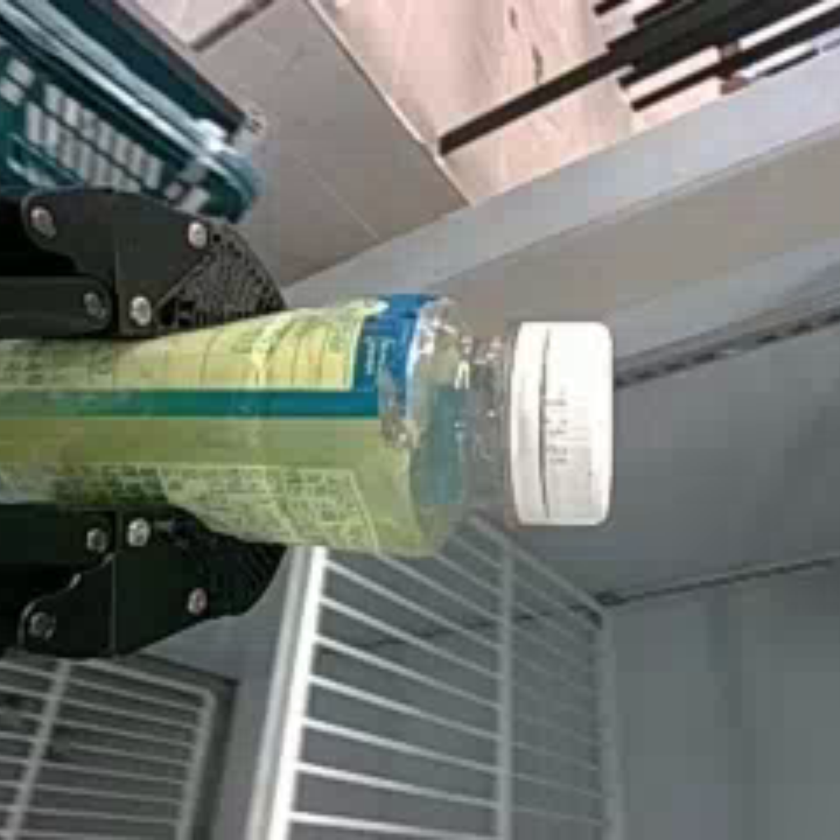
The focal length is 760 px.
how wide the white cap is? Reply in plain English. The span of the white cap from edge to edge is 1.8 centimeters.
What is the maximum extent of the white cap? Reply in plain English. Tip to tip, the white cap measures about 3.8 centimeters.
